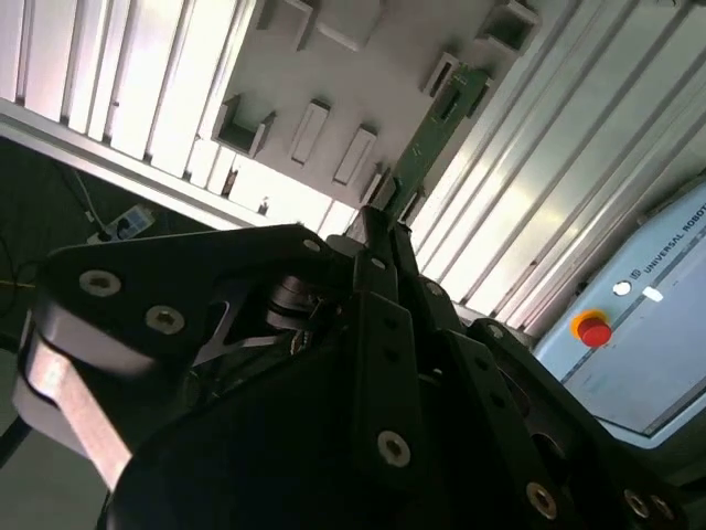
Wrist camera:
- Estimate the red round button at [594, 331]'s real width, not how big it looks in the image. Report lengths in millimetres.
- 28 millimetres
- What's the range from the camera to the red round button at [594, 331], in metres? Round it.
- 0.43 metres
